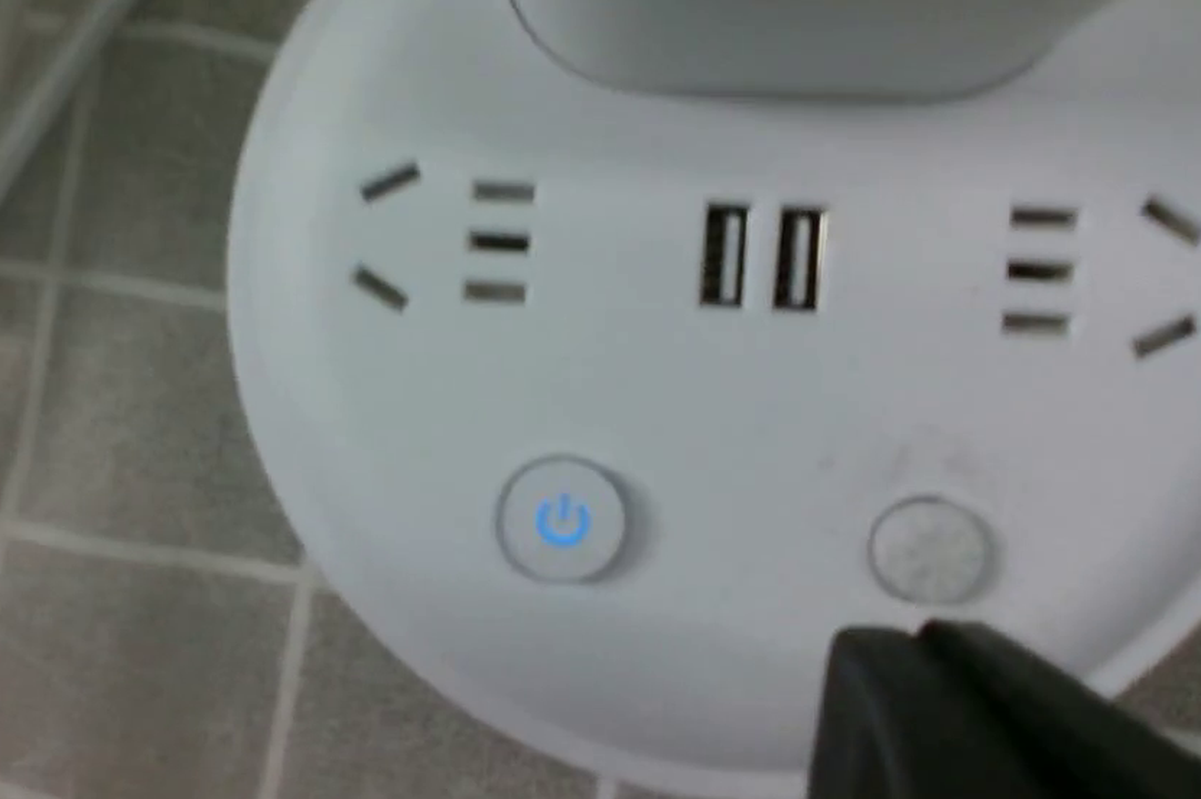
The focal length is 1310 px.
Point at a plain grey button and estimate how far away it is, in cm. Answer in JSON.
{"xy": [933, 550], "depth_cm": 15.2}
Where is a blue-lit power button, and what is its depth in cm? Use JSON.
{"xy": [563, 521], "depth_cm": 15.6}
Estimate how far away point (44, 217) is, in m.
0.195
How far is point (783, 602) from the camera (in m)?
0.154
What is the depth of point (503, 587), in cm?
15.8
